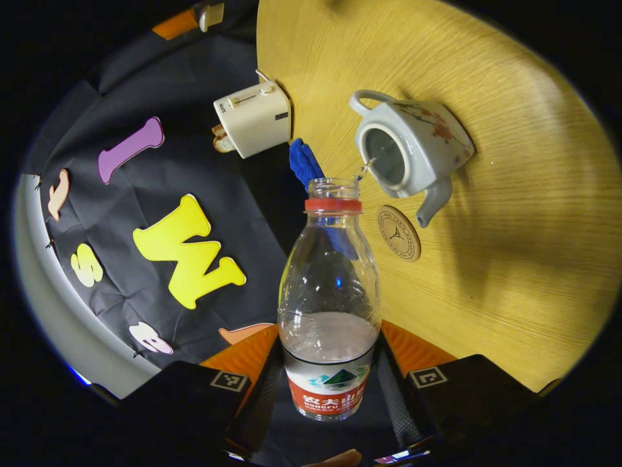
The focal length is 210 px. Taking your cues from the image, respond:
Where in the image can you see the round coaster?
(399,234)

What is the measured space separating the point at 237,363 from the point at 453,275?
0.22 metres

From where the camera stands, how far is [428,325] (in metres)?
0.30

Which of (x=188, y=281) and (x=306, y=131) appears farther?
(x=188, y=281)

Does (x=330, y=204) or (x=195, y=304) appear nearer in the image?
(x=330, y=204)

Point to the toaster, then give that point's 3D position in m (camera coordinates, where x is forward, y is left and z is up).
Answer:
[253,117], at (0.349, 0.124, 0.265)

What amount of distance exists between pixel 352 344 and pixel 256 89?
50.3 cm

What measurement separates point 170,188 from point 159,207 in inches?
3.00

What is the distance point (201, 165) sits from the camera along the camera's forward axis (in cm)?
52.4

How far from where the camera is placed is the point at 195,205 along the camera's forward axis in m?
0.54

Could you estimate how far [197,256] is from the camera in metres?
0.57

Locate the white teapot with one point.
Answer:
[412,146]

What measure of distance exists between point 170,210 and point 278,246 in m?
0.37

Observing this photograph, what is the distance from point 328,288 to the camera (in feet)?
0.29

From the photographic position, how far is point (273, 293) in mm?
628

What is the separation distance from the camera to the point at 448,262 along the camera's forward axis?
189 mm

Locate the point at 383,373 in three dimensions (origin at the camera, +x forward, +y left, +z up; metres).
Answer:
(0.078, -0.035, -0.081)

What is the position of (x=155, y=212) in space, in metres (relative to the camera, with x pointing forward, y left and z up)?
(0.525, 0.504, 0.078)

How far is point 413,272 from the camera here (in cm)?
28.7

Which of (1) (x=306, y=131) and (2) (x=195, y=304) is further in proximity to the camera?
(2) (x=195, y=304)

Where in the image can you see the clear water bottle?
(330,292)
